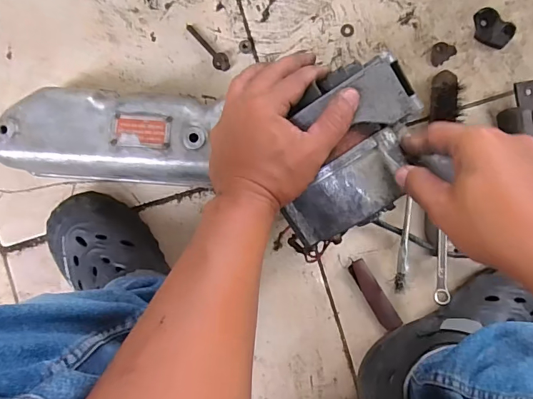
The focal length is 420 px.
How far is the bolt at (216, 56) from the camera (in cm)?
55.7
